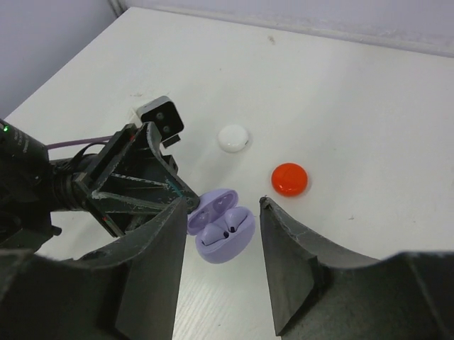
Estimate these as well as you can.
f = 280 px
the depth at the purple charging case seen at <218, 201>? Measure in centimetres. 20.2 cm
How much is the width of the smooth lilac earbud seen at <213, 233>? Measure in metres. 0.017 m
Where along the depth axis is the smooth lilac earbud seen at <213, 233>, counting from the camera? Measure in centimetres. 19.3 cm
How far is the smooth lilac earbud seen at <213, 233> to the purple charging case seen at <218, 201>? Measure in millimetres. 23 mm
